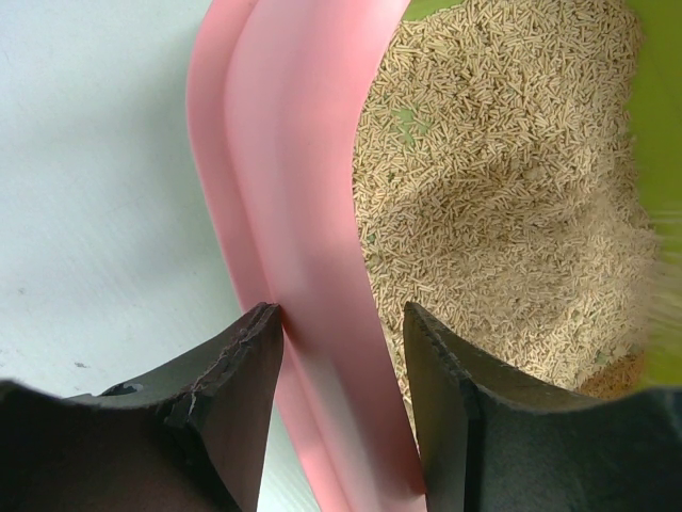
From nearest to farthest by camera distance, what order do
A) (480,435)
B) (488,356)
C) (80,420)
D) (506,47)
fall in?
(80,420) < (480,435) < (488,356) < (506,47)

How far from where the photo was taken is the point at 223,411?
0.261ft

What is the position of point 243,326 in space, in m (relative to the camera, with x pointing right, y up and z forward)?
(-0.027, -0.018, 0.114)

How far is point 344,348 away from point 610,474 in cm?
7.8

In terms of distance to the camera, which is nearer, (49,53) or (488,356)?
(488,356)

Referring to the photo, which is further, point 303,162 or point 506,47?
point 506,47

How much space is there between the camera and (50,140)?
19.6 centimetres

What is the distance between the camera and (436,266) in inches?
9.37

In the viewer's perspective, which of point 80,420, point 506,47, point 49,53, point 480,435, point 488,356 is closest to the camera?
point 80,420

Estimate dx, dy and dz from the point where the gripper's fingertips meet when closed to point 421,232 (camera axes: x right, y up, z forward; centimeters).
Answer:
(4.5, 3.4, 8.5)

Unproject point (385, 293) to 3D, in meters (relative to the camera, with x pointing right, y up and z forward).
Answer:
(0.023, -0.018, 0.223)

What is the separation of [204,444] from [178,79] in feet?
0.621

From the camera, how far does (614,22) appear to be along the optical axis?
0.237 metres

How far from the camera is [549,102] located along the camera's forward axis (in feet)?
0.768

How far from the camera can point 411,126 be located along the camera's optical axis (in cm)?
22.6

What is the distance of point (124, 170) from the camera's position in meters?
0.206

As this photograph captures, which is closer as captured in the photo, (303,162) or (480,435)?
(480,435)

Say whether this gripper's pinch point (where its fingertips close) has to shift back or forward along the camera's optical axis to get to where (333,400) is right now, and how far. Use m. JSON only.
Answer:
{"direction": "back", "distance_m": 0.027}

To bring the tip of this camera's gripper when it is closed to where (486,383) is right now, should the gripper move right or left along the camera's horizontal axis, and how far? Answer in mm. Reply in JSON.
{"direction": "right", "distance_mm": 27}

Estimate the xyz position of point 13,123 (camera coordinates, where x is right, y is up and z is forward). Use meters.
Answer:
(-0.152, 0.063, 0.192)

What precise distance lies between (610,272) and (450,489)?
238mm

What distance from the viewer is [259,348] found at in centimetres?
11.1

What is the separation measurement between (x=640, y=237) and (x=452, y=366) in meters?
0.253

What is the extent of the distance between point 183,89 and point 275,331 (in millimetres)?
141

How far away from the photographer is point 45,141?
0.196 metres

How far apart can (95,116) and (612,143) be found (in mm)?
285

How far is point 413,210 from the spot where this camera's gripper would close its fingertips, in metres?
0.102
